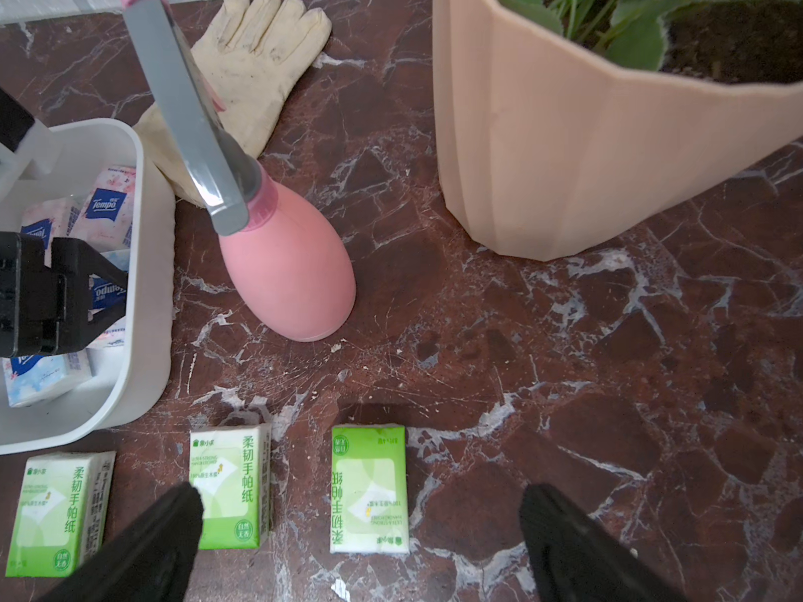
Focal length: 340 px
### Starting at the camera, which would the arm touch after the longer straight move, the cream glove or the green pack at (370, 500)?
The cream glove

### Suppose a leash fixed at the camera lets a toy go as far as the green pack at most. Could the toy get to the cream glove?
No

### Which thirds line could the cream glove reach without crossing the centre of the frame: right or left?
Left

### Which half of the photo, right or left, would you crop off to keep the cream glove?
Right

